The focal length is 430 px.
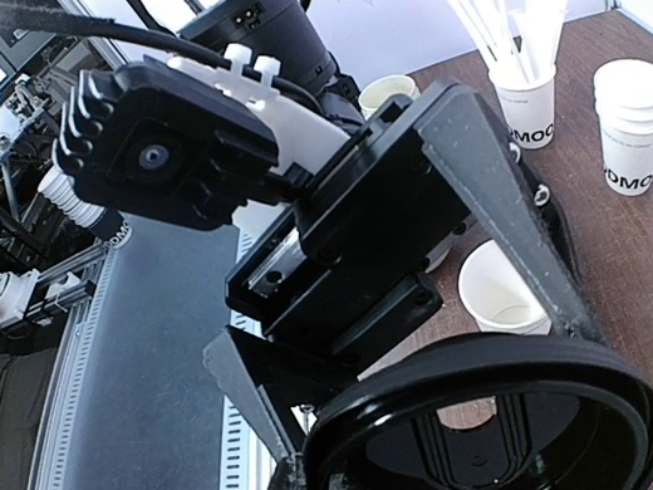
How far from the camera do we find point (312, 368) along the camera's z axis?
0.150 m

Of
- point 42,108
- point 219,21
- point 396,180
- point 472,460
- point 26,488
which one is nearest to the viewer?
point 472,460

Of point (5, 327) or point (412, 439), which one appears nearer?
point (412, 439)

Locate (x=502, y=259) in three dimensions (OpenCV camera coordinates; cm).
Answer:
(15.8, 1.3, 36.0)

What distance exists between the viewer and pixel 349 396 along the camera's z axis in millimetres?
76

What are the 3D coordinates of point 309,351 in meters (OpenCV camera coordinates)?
(-0.006, 0.041, 0.160)

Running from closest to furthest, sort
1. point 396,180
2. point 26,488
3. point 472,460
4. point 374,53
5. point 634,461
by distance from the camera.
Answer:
point 634,461 → point 472,460 → point 396,180 → point 26,488 → point 374,53

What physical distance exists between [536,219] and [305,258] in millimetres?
81

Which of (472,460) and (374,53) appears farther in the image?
(374,53)

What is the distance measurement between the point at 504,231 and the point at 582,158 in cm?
50.8

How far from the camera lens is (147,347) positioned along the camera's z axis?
0.618 meters

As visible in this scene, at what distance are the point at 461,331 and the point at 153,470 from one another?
0.423 m

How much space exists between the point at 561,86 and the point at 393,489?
0.682m

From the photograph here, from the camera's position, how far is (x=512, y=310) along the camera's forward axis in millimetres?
364

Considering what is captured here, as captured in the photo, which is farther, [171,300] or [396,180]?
[171,300]

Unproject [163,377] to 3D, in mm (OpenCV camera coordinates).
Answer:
(-234, 191, 565)

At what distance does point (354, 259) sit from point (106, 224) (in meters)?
0.816

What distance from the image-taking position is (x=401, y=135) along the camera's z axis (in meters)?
0.119

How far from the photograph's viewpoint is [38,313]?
0.831 m

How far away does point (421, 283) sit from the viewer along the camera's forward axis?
15.0 cm

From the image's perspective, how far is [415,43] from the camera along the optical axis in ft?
2.582

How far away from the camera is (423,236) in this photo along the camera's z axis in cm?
14.4

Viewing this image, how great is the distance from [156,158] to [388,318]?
0.100 meters
